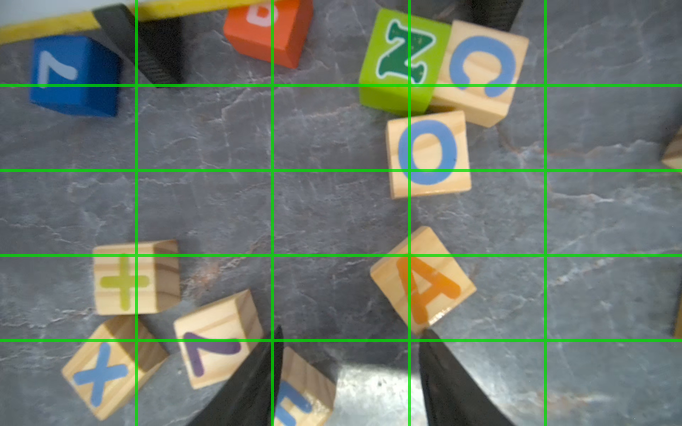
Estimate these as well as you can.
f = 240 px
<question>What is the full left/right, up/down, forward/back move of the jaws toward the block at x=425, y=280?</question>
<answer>right by 1.2in, up by 0.9in, forward by 0.4in</answer>
